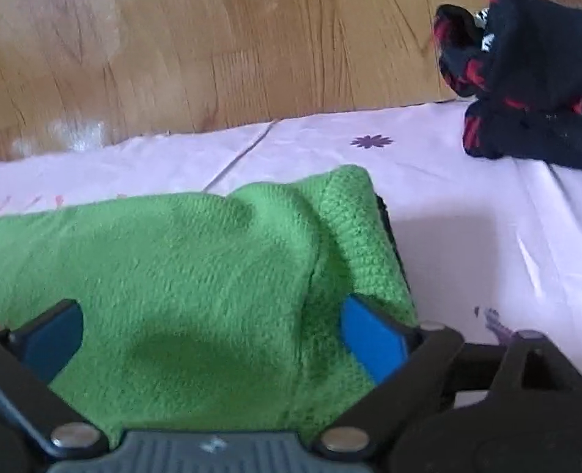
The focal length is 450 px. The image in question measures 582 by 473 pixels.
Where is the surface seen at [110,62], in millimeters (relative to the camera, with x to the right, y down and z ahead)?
(-202, -200, 466)

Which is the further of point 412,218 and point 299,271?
point 412,218

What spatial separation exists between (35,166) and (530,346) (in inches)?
21.56

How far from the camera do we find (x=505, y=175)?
26.7cm

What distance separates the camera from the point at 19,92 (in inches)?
19.93

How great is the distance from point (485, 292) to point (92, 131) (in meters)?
0.49

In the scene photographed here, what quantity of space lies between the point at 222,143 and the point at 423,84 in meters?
0.20

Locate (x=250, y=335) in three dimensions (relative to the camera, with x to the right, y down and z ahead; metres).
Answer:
(-0.012, 0.031, 0.143)

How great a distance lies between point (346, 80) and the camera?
0.43 metres

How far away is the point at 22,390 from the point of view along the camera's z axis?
63 mm

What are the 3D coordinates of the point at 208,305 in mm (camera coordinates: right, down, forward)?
(-27, 23, 151)

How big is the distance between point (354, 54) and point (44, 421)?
0.42 meters

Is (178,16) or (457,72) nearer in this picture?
(457,72)

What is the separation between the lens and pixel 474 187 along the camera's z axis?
263mm

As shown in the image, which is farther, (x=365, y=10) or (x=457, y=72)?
(x=365, y=10)

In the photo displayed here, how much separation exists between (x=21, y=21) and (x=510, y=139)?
546mm

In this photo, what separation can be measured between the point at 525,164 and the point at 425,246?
0.11m

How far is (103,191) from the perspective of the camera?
36.7 cm

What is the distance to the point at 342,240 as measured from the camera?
6.52 inches

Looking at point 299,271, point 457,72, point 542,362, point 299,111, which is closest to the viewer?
point 542,362

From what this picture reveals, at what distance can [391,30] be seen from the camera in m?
0.40

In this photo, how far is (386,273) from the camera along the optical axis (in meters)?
0.15

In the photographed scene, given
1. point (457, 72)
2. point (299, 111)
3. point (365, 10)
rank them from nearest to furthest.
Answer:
point (457, 72)
point (365, 10)
point (299, 111)
